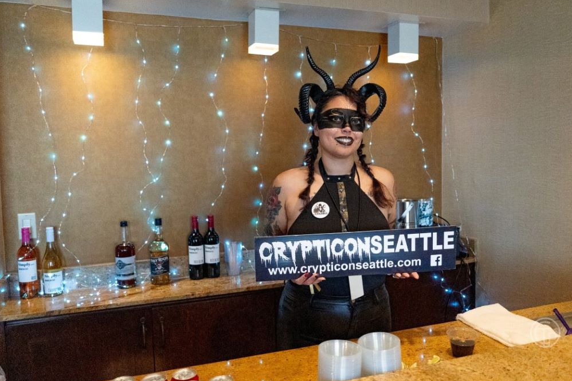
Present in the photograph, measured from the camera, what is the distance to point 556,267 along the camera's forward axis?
2319 millimetres

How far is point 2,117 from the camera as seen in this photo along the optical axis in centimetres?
226

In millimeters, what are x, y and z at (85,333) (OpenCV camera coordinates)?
(-915, 653, 2087)

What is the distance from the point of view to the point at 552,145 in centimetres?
230

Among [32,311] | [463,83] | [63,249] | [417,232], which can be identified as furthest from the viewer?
[463,83]

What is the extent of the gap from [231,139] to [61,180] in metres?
0.92

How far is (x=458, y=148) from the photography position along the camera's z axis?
9.77ft

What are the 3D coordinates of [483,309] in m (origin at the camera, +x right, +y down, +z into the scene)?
(0.80, 0.48, 1.80)

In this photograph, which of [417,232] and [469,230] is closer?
[417,232]

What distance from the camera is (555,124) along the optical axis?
228 cm

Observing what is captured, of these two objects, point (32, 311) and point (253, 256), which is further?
point (253, 256)

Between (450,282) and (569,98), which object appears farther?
(450,282)

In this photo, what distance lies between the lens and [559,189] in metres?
2.28

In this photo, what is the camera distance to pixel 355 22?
2.65 m

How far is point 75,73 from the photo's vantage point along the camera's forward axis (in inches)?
93.3

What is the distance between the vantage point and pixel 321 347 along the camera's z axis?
3.59 feet

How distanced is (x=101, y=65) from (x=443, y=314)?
2452 mm

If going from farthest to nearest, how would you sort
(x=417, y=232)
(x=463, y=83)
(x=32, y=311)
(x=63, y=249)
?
(x=463, y=83) > (x=63, y=249) > (x=32, y=311) > (x=417, y=232)

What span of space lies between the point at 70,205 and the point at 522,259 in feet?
8.18

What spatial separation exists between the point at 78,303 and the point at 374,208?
1.42 metres

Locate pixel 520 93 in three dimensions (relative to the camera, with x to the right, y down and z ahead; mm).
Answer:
(1308, -541, 2487)

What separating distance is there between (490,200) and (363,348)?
1.97 metres

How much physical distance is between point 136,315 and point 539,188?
217 centimetres
